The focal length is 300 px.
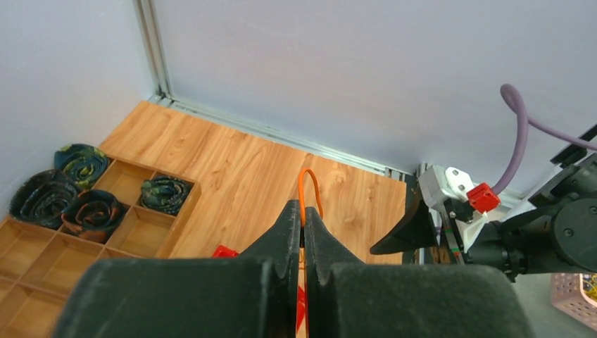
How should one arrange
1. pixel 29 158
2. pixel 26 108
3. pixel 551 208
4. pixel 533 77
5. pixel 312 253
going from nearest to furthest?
pixel 312 253
pixel 551 208
pixel 26 108
pixel 29 158
pixel 533 77

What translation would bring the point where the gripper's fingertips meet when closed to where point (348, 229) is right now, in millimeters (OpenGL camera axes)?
(96, -105, -504)

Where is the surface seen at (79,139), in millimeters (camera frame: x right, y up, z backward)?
(-454, 65, -608)

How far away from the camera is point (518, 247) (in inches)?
11.87

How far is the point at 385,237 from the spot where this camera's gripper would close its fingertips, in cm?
27.5

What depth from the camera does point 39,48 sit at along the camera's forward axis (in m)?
0.474

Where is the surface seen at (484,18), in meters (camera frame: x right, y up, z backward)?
(0.311, 0.265, -0.519)

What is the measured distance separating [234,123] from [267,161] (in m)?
0.175

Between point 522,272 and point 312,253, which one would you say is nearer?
point 312,253

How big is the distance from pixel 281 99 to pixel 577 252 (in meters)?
0.642

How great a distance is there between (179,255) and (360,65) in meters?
0.523

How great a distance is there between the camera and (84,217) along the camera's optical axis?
1.720 ft

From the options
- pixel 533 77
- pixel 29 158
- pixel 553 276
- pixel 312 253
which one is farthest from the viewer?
pixel 553 276

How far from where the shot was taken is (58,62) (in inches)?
20.15

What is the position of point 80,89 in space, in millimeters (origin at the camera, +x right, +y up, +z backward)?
(-425, 158, -572)

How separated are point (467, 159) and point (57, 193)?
2.890 feet

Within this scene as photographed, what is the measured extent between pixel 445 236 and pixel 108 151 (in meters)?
0.686

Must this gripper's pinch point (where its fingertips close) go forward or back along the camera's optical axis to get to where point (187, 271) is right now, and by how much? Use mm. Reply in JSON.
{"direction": "back", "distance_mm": 115}

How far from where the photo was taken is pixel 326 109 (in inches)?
29.63

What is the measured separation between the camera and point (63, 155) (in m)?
0.567

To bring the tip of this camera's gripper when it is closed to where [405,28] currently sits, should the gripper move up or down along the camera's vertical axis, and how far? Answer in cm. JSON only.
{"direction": "up", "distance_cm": 28.8}

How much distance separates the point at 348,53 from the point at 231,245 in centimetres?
45.4

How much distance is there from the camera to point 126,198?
58.7 cm

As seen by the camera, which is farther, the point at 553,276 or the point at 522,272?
the point at 553,276

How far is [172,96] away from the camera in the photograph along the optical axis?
32.80 inches

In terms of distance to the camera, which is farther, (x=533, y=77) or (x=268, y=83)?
(x=268, y=83)

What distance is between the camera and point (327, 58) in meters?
0.649
